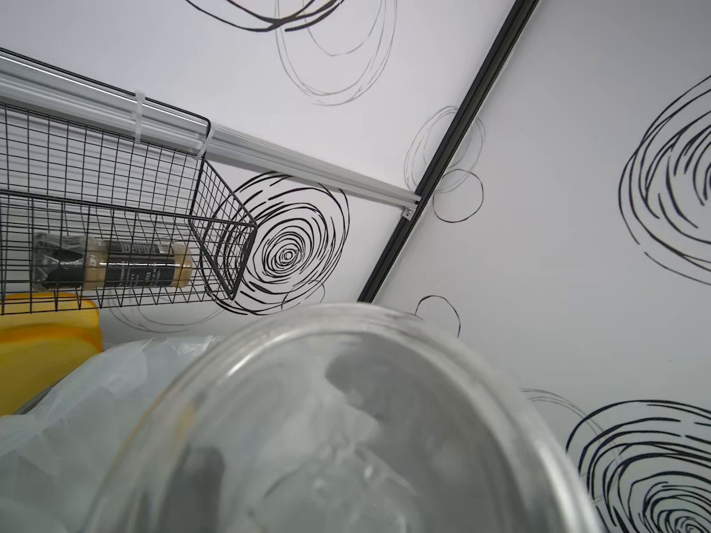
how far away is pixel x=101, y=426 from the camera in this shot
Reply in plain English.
Roughly 21 cm from the viewpoint.
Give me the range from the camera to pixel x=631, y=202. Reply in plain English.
52 cm from the camera.
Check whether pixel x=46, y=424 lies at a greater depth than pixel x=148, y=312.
no
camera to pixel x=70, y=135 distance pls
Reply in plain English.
Roughly 27 cm.
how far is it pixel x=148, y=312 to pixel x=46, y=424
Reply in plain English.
Best guess: 33 cm.
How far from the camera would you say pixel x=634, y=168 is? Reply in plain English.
About 52 cm.
